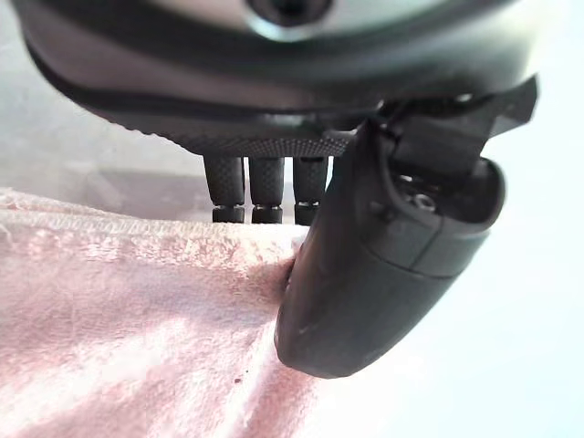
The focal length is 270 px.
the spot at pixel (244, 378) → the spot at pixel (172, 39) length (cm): 11.8
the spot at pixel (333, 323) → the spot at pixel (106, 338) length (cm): 9.8
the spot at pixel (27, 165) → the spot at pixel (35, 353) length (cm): 12.5
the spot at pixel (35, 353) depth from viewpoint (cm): 11.6
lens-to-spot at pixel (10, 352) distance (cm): 11.5
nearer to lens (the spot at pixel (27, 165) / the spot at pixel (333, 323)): spot at pixel (333, 323)
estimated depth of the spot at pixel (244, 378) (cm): 11.6
